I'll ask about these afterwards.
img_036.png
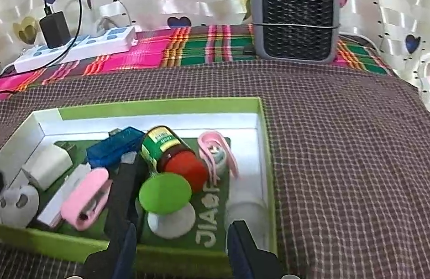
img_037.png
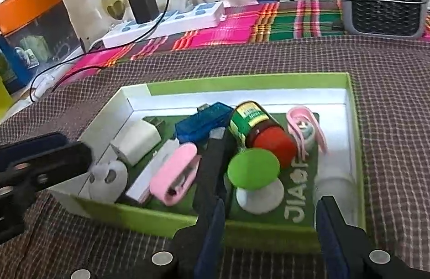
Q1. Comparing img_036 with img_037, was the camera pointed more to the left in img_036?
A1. no

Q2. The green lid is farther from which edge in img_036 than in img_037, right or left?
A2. right

